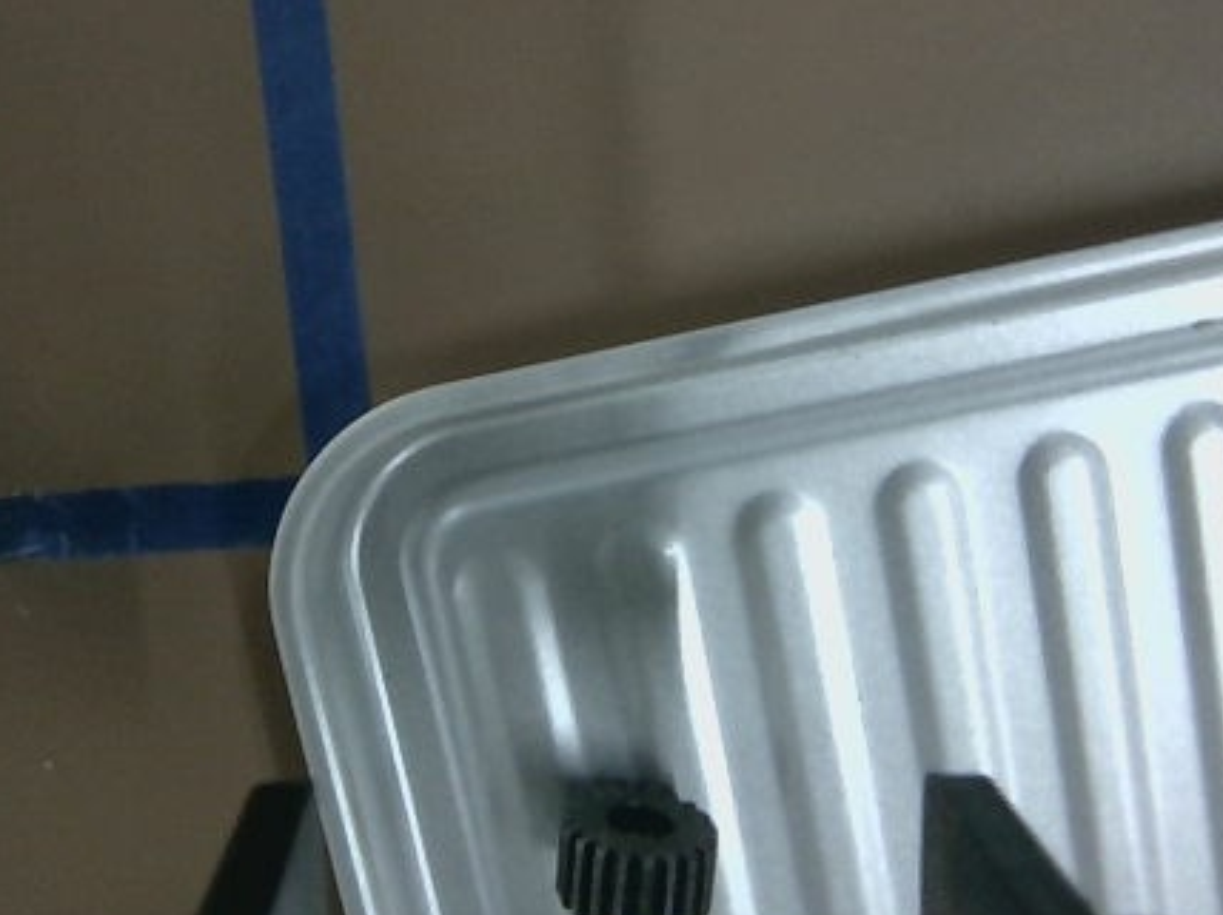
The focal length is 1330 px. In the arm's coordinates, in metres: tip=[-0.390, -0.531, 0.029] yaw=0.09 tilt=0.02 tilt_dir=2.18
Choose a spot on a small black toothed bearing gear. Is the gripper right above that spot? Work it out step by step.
Small black toothed bearing gear: pixel (637, 850)
Where the gripper would land: (603, 736)
Error right in the image ≈ 0.003 m
Error up in the image ≈ -0.009 m
Image right, in the arm's axes = (cos(yaw), sin(yaw)) = (cos(0.09), sin(0.09)) = (0.996, 0.090)
Image up, in the arm's axes = (-sin(yaw), cos(yaw)) = (-0.090, 0.996)
Move = error right · image right + error up · image up = 0.003 · (0.996, 0.090) + (-0.009) · (-0.090, 0.996) = (0.004, -0.009) m
Target = tip + move = (-0.390, -0.531) + (0.004, -0.009) = (-0.386, -0.540) m
Length of the move = √(0.004² + (-0.009)²) = 0.010 m
Lined up (within 0.02 m)? 0.010 < 0.02, so yes
